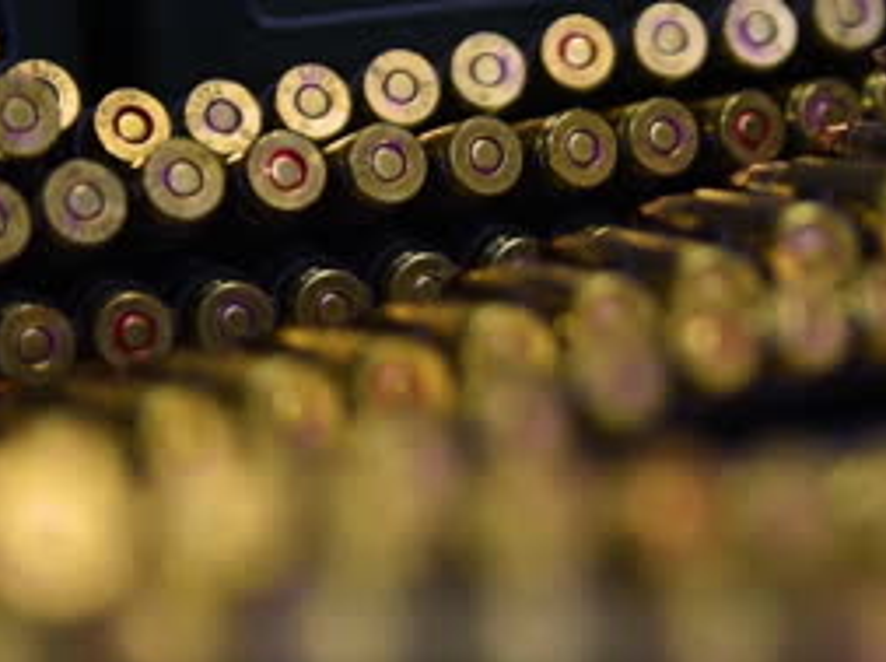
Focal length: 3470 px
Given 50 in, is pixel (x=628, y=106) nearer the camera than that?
yep
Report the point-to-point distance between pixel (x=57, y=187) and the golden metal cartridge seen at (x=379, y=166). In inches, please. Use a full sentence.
Between pixel (x=57, y=187) and the golden metal cartridge seen at (x=379, y=166), the distance is 1.9 in.
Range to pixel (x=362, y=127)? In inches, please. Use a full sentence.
From the viewpoint of this photo, pixel (x=362, y=127) is 20.2 in away.
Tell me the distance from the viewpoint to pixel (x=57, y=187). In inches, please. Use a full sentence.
Looking through the camera, pixel (x=57, y=187) is about 19.1 in away.
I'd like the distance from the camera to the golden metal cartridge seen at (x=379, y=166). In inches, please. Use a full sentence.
Along the camera's viewing axis, the golden metal cartridge seen at (x=379, y=166) is 19.8 in out.
